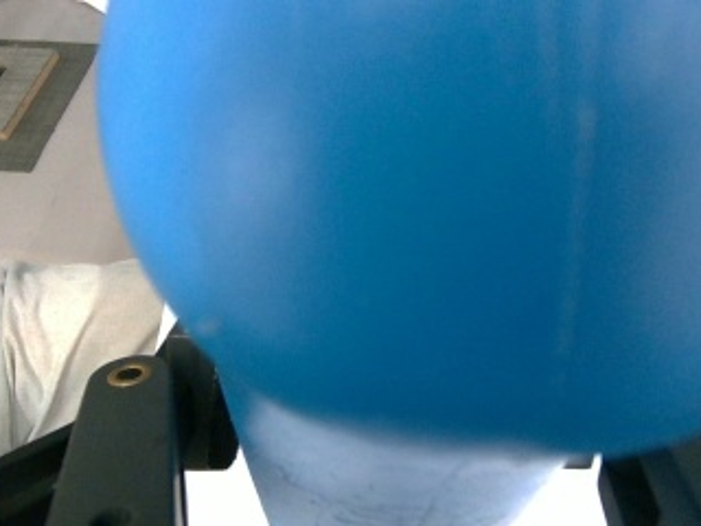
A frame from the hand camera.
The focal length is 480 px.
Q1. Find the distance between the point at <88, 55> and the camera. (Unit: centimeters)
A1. Looks like 156.1 cm.

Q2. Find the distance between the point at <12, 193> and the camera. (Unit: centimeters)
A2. Looks like 119.9 cm.

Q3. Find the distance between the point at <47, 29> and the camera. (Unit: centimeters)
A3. Looks like 163.7 cm.

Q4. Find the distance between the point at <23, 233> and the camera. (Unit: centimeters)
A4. Looks like 113.1 cm.

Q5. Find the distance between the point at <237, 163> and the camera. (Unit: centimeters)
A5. Looks like 4.5 cm.

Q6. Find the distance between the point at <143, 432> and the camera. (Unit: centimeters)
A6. Looks like 6.6 cm.

